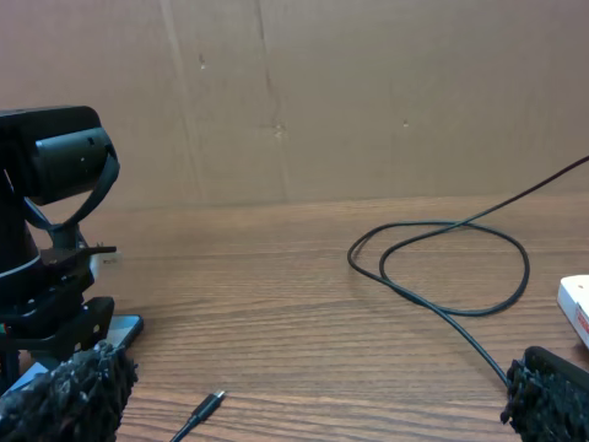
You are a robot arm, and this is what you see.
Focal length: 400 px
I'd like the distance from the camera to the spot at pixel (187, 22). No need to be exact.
57 centimeters
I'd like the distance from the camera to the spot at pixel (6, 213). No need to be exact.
29 centimeters
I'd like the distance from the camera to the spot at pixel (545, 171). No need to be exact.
54 centimeters
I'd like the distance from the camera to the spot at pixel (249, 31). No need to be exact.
56 centimeters
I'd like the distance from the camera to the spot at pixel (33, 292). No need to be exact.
31 centimeters
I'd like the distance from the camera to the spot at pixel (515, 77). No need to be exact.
50 centimeters
